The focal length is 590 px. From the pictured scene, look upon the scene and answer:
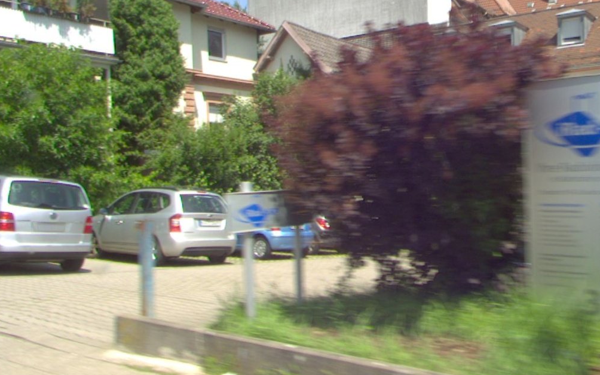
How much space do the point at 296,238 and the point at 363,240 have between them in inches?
30.4

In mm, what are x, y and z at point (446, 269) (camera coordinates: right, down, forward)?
(1384, 745, 5411)

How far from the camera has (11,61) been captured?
14745 millimetres

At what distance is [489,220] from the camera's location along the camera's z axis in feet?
16.7

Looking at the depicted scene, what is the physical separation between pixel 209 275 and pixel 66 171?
6.11m

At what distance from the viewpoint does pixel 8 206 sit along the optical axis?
1034 centimetres

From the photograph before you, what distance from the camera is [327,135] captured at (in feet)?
16.2

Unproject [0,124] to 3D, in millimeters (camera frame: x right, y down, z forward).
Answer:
(-6224, -1296, 13650)

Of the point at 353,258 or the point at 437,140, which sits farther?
the point at 353,258

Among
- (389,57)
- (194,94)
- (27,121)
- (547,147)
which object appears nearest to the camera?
(547,147)

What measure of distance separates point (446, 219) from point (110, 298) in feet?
15.0

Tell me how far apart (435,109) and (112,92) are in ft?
43.6

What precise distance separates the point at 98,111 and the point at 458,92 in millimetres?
12385

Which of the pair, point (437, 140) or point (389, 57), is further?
point (389, 57)

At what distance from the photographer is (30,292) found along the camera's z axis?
8445 millimetres

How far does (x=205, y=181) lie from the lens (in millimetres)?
18642

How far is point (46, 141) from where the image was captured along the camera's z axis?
14.4m

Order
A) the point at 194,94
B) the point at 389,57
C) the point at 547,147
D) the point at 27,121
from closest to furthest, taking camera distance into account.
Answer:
the point at 547,147 < the point at 389,57 < the point at 27,121 < the point at 194,94

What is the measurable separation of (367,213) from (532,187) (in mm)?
1354

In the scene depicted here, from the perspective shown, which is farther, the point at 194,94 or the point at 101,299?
the point at 194,94

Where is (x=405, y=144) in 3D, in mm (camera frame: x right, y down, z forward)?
(812, -315, 4409)

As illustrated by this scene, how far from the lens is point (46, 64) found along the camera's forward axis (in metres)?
14.4

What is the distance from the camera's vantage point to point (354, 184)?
17.3ft
